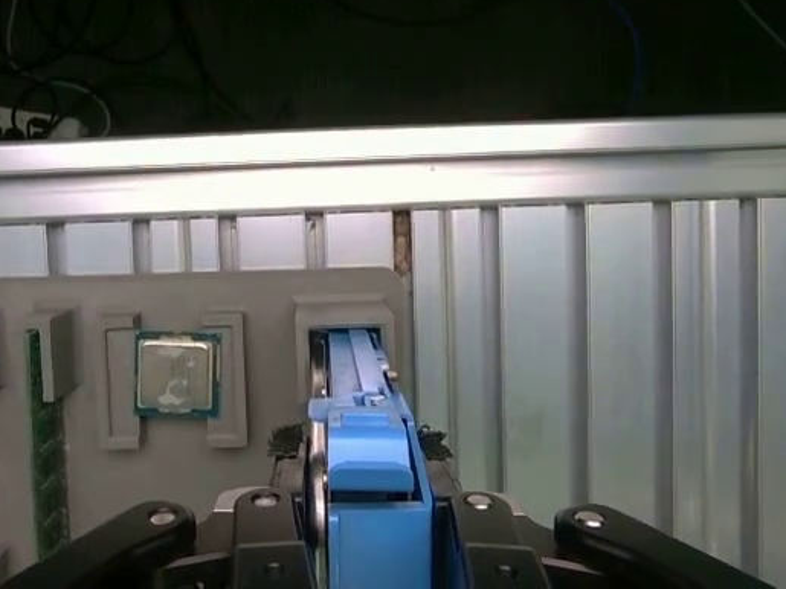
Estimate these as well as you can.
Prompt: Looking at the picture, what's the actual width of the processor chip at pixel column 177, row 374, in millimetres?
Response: 37 mm.

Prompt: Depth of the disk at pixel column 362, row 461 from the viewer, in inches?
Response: 4.9 in.

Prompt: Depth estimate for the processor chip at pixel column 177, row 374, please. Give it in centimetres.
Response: 25.9 cm.

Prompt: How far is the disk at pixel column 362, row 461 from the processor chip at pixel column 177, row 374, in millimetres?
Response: 153 mm.

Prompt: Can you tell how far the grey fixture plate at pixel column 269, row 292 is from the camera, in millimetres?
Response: 271 mm.

